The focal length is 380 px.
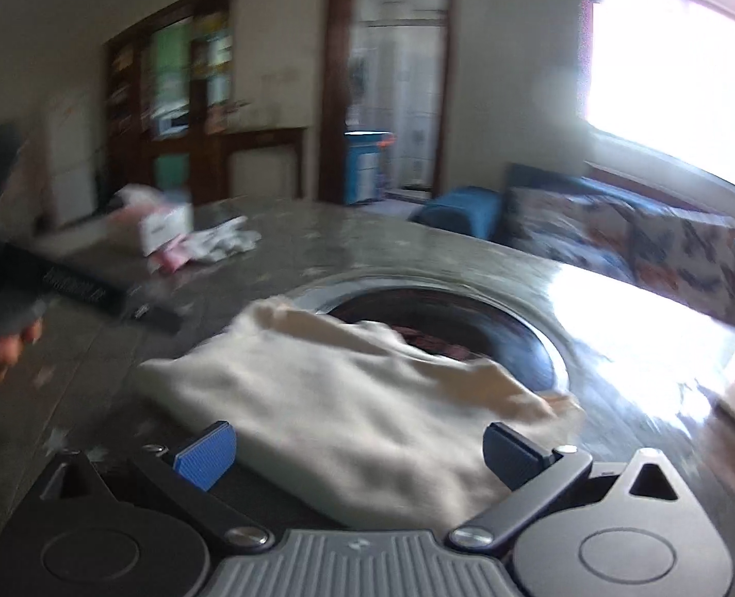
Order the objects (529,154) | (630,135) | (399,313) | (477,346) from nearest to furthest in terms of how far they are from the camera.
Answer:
(477,346) < (399,313) < (529,154) < (630,135)

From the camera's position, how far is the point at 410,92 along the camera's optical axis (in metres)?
4.144

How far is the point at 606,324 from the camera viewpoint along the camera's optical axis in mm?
389

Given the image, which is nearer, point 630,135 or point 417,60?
point 630,135

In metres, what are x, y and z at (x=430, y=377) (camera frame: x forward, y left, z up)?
(0.258, -0.044, -0.054)

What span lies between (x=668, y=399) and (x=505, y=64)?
1.981 meters

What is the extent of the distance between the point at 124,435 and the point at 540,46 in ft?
7.278

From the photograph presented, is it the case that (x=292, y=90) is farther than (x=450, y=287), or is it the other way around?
(x=292, y=90)

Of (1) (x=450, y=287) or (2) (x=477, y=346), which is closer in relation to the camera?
(2) (x=477, y=346)

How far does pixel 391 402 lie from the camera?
9.20 inches

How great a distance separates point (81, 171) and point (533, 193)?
4.125m

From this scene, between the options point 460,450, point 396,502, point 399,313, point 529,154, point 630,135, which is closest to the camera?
point 396,502

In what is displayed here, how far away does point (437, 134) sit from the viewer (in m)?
1.990

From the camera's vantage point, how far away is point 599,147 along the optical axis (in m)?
2.038

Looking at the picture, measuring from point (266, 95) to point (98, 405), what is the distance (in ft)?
8.880

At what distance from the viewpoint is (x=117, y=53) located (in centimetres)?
301.4

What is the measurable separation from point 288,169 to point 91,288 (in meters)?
2.543

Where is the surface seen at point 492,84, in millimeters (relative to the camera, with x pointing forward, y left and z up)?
(1736, -663, 1157)

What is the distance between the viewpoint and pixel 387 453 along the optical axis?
0.188 meters

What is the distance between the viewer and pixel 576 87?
1542 mm

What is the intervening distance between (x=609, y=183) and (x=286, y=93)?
211.7 cm

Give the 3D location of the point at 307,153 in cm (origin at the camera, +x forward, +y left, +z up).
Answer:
(243.0, 39.6, 98.4)

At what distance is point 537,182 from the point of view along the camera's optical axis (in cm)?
171.4
